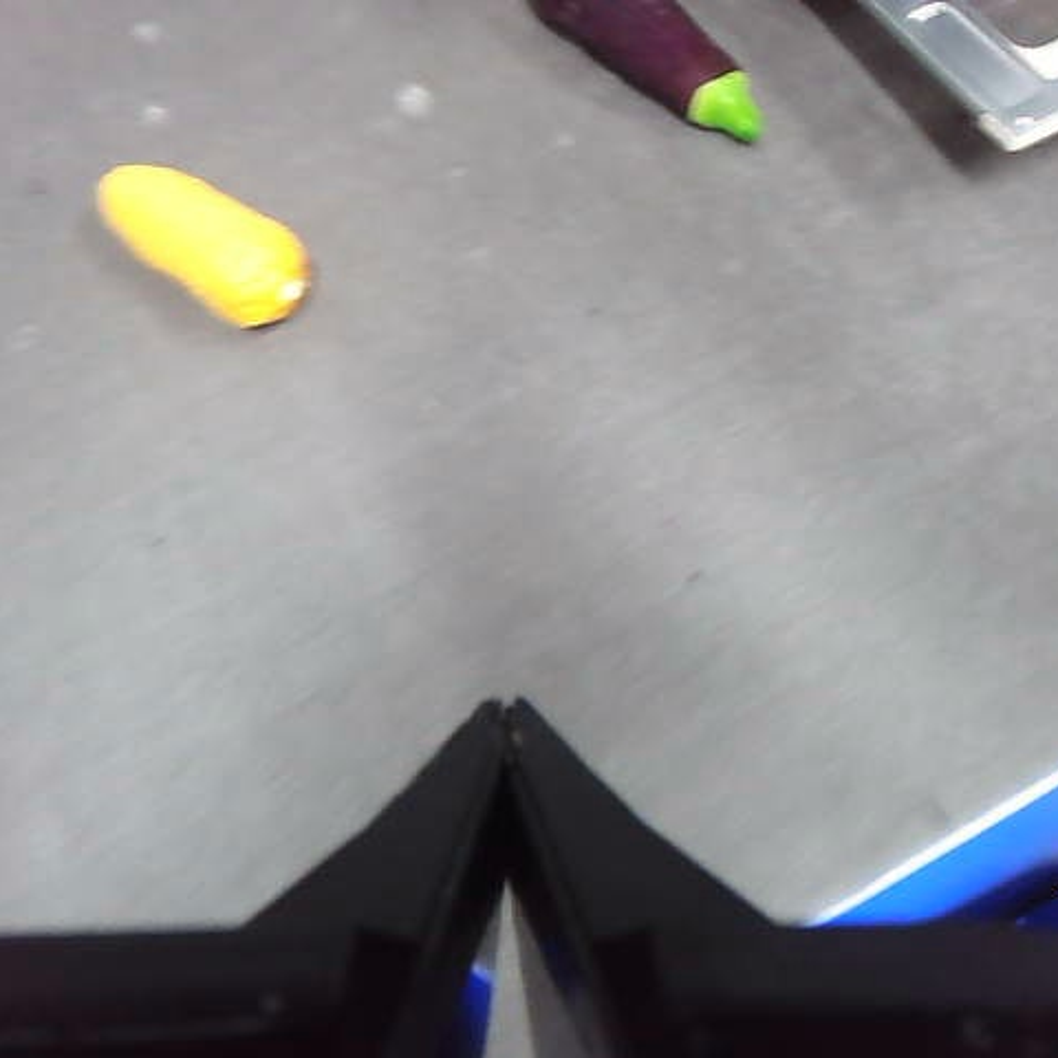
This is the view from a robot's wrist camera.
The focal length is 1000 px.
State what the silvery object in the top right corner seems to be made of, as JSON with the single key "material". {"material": "metal"}
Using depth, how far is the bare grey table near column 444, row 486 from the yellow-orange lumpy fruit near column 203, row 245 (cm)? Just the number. 15.9
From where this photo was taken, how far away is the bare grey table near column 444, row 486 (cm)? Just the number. 42.4
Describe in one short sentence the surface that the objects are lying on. They are lying on a flat grey surface with a few pale spots.
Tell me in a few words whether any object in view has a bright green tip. Yes, one does.
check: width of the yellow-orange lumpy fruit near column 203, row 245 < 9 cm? yes
